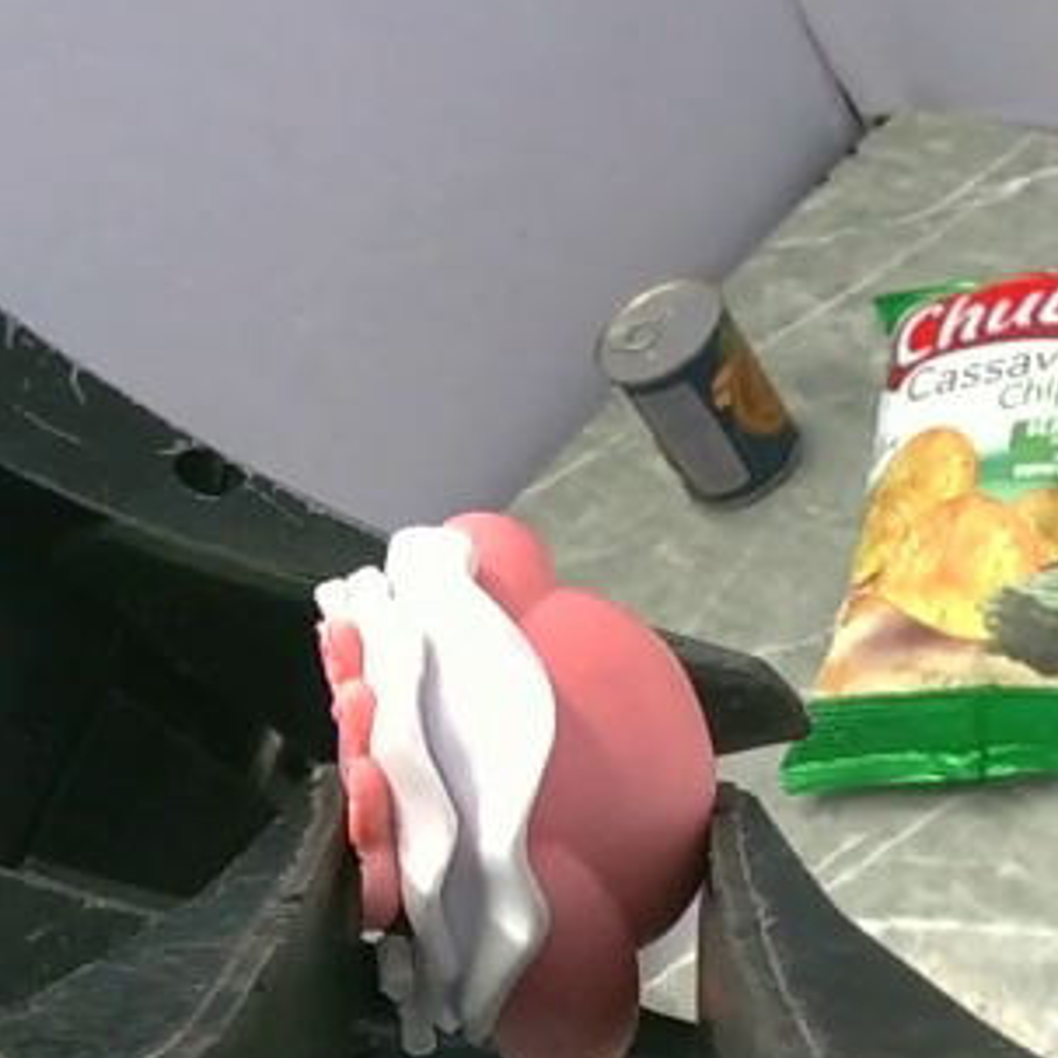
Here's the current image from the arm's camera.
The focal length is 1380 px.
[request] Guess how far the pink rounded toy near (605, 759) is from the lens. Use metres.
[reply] Approximately 0.129 m.
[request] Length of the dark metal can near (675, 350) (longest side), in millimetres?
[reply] Approximately 124 mm.
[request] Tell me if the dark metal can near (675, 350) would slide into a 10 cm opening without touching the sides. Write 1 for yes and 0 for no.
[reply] 1
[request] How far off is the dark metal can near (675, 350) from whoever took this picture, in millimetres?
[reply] Approximately 702 mm.
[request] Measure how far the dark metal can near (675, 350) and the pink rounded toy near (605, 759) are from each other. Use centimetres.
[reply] Approximately 59.7 cm.
